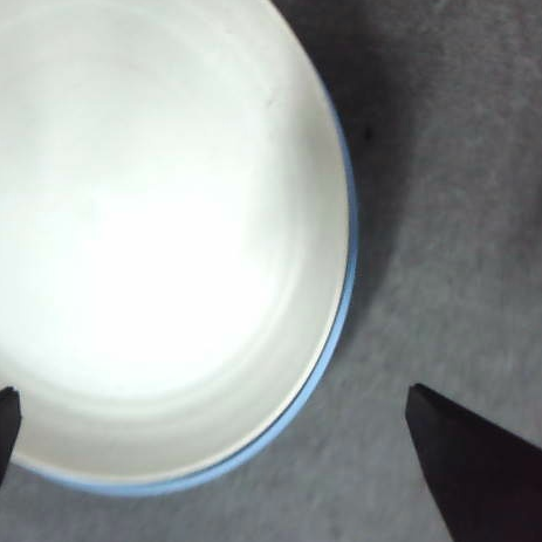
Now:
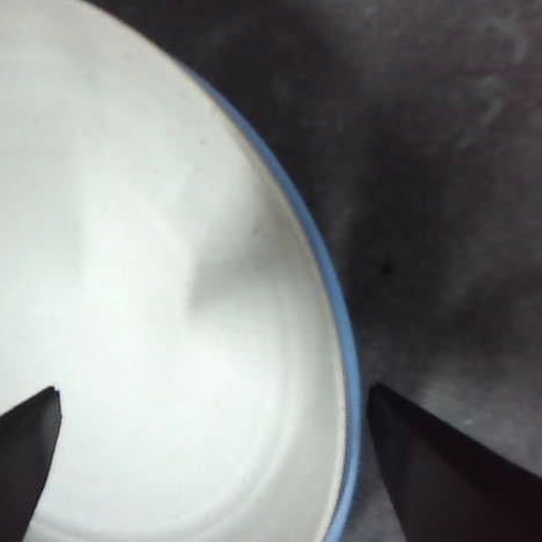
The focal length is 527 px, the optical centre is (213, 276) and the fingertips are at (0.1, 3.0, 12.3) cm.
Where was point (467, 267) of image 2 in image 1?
[426, 123]
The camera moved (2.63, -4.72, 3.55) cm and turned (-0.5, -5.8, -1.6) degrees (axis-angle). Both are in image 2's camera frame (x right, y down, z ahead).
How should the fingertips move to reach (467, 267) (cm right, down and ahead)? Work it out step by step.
In image 1: (426, 123)
Lens distortion: small
Corrected for the turn = (426, 123) rotated by (0.5, 5.8, 1.6) degrees = (496, 118)
Parallax in y = 118 - 267 = -149 px
Pixels from centre = 118 - 276 = -158 px
Depth = (focal length * move down - pixels from centre * move ahead) / parallax = (527 * (-4.72) - (-158) * 3.55) / (-149) = (-2487.44 - (-560.9)) / (-149) = -1926.54 / (-149) = 12.9 cm
Right of the camera = (x - centre x) * depth / focal length = (467 - 213) * 12.9 / 527 = 6.2 cm
Down from the camera = (y - centre y) * depth / focal length = (267 - 276) * 12.9 / 527 = -0.2 cm
Offset = (right, down, depth) - fingertips = (6.2, -0.2, 12.9) - (0.1, 3.0, 12.3) = (6.1, -3.2, 0.6) cm
Between the fingers? no
